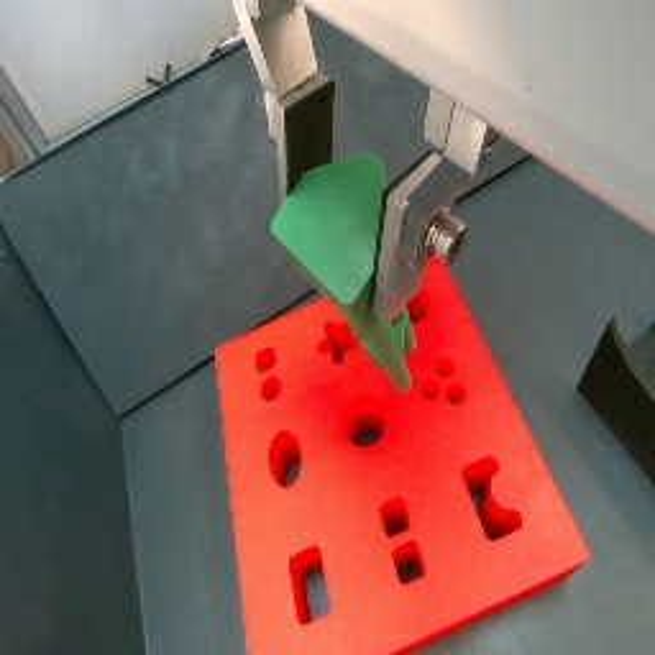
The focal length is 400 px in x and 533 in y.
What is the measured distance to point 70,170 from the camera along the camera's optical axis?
401 mm

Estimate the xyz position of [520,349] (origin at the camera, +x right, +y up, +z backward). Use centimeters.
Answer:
(19.3, -1.4, -38.4)

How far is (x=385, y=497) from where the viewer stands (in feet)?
0.978

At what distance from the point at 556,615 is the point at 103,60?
3.096 ft

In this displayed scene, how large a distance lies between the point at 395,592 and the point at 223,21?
2.838 ft

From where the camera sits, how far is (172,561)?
0.359 meters

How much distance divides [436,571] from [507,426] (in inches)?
3.91

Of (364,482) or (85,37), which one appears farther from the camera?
(85,37)

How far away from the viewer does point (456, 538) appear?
0.907ft

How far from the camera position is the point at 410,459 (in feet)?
1.008

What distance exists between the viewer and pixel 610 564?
0.965ft

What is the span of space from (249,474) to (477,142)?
278 millimetres

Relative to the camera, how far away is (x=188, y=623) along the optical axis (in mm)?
333

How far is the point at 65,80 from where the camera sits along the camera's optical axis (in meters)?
0.766

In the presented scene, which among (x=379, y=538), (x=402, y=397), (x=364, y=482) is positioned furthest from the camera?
(x=402, y=397)

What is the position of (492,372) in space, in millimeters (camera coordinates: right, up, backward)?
(140, -26, -325)

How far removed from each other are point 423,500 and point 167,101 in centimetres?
37.6

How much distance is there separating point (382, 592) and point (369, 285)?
7.91 inches

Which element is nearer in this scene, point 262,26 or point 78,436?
point 262,26

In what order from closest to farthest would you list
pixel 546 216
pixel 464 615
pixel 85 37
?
1. pixel 464 615
2. pixel 546 216
3. pixel 85 37

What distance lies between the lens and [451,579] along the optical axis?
266 mm

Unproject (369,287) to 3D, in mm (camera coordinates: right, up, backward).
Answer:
(17, 11, -134)

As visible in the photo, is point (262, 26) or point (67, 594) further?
point (67, 594)
